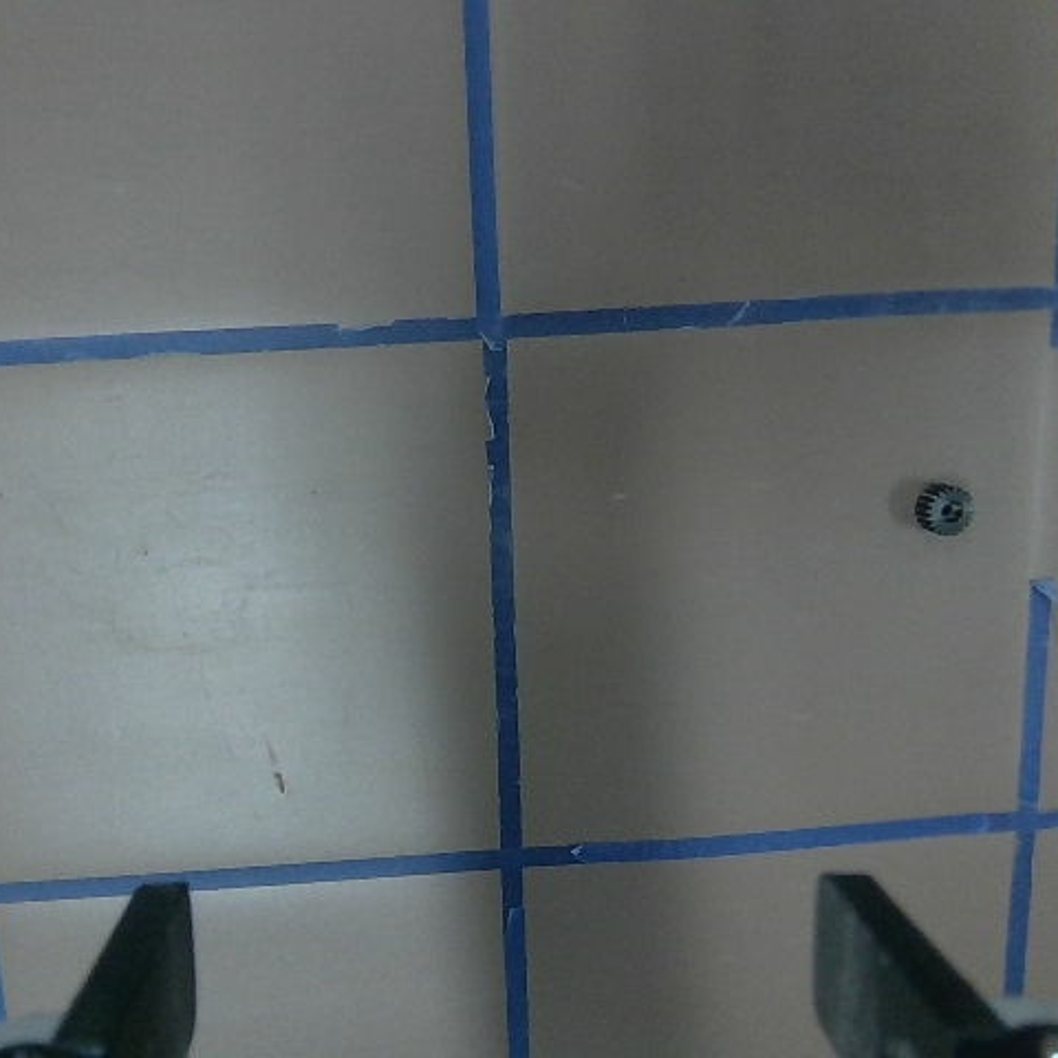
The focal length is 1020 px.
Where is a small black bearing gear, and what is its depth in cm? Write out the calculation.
Location: (944, 508)
Endpoints: (915, 509), (973, 509)
Size in pixels = 973 − 915 = 58 px
Actual size ≈ 2.4 cm
Distance = focal length × actual size ÷ size in pixels = 1020 × 2.4 ÷ 58 = 42.2 cm
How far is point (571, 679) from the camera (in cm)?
45.7
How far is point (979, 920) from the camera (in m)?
0.487
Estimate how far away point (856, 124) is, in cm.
41.6
